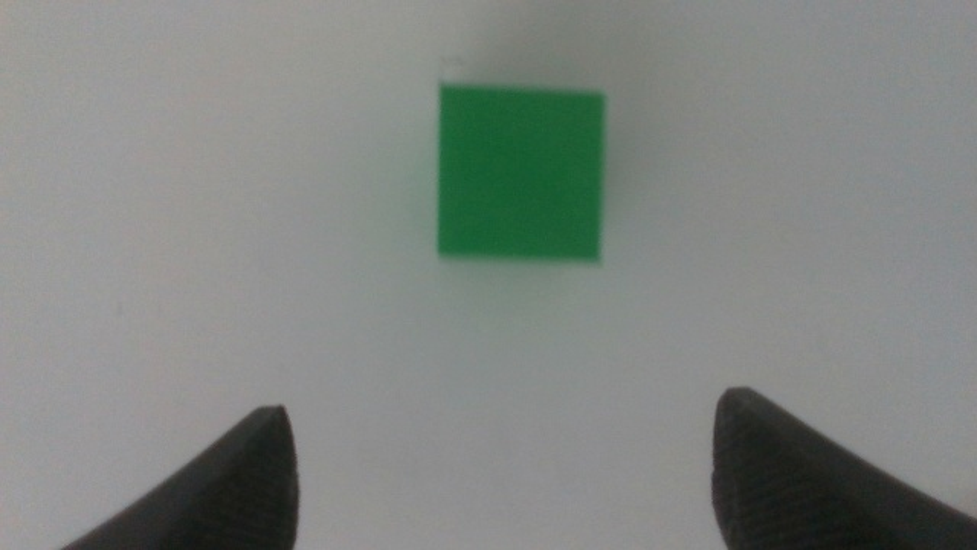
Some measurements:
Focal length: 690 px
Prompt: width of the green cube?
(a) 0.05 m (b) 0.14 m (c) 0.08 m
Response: a

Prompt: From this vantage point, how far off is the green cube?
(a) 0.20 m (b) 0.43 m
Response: a

